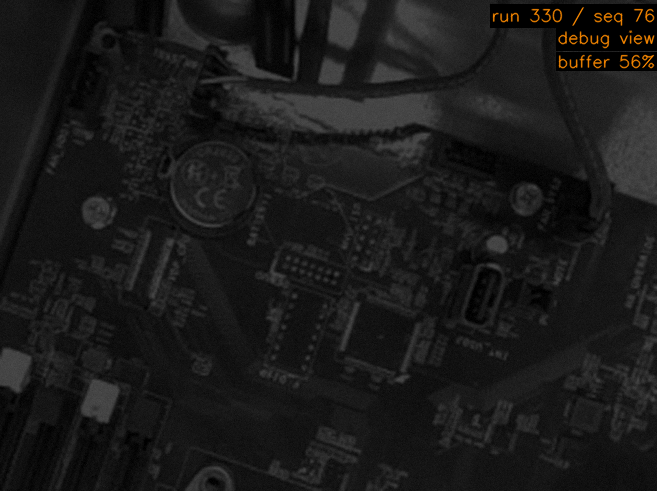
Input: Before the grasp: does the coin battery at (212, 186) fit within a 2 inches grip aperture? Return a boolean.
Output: True
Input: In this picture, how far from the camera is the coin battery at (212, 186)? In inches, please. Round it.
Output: 8 inches.
